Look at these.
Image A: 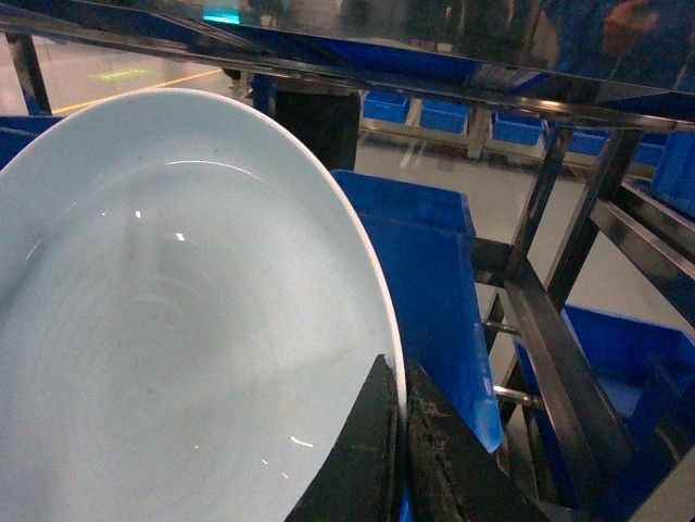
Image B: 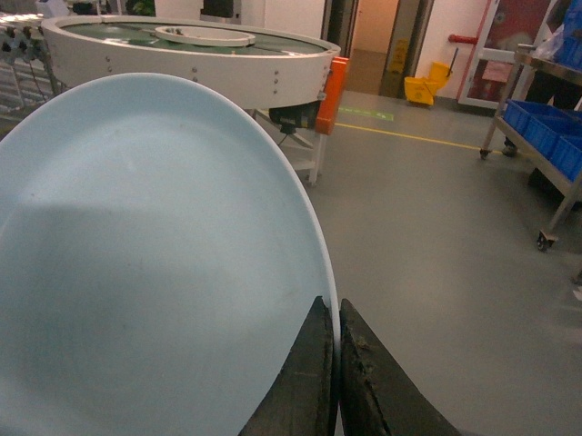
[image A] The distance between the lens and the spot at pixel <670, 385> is 27.1 in.
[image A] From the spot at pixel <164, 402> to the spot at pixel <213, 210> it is 2.4 in.
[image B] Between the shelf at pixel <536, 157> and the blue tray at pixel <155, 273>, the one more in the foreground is the blue tray.
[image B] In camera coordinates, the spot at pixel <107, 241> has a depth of 5.6 in.
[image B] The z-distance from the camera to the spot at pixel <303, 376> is 2.7 in.
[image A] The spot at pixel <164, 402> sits 5.2 in from the camera.
